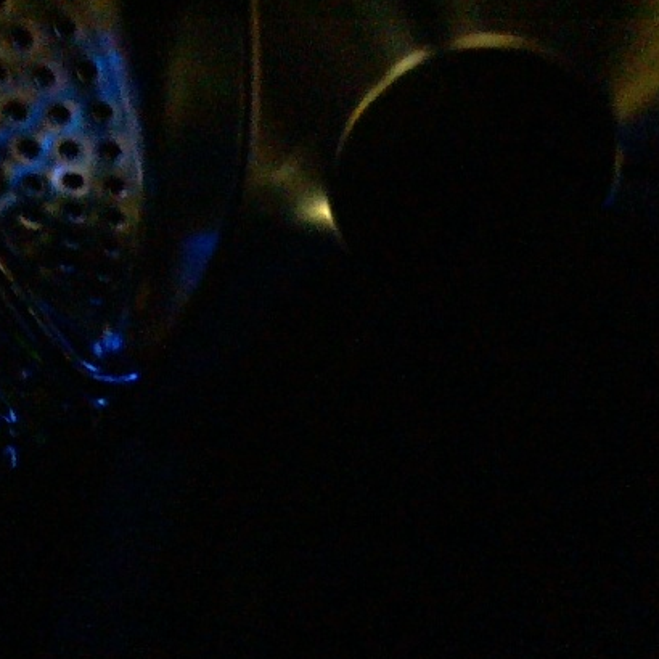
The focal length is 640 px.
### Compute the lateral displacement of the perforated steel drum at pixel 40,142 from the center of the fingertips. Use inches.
About 4.6 inches left, I think.

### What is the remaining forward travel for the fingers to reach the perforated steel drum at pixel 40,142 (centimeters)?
About 20.3 centimeters.

